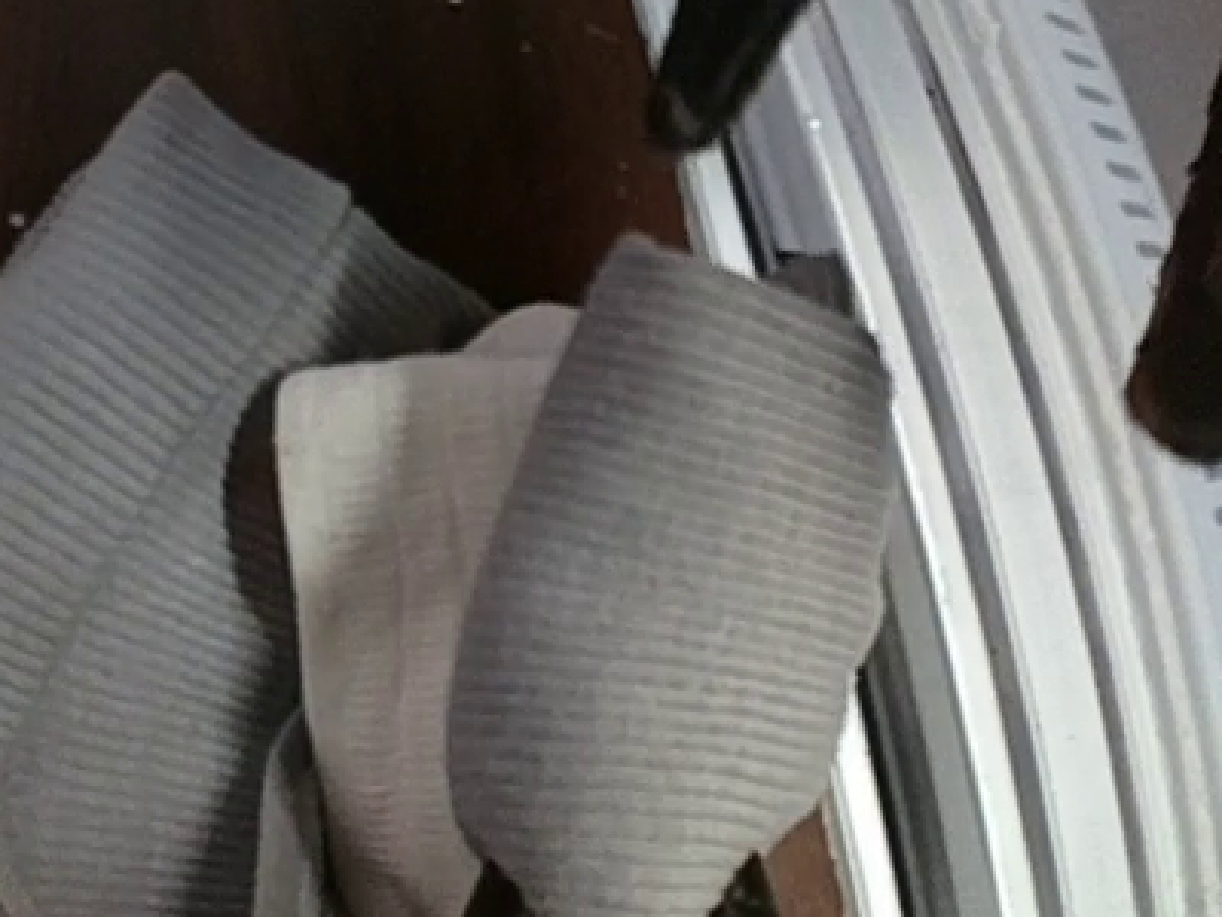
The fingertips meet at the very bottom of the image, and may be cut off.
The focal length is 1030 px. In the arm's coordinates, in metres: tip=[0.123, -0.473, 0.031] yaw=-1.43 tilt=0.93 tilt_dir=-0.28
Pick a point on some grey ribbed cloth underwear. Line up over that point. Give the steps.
Grey ribbed cloth underwear: at (87, 646)
Going straight down, the gripper lands at: (522, 864)
Gap right in the picture ≈ -0.053 m
Gap up in the picture ≈ 0.021 m
Picture right, in the arm's axes = (cos(yaw), sin(yaw)) = (cos(-1.43), sin(-1.43)) = (0.140, -0.990)
Picture up, in the arm's axes = (-sin(yaw), cos(yaw)) = (0.990, 0.140)
Move = gap right × picture right + gap up × picture up = -0.053 × (0.140, -0.990) + 0.021 × (0.990, 0.140) = (0.013, 0.055) m
Goal = tip + move = (0.123, -0.473) + (0.013, 0.055) = (0.136, -0.418) m
Distance to move = √(0.013² + 0.055²) = 0.057 m
Lined up before moving (within 0.02 m)? 0.057 ≥ 0.02, so no
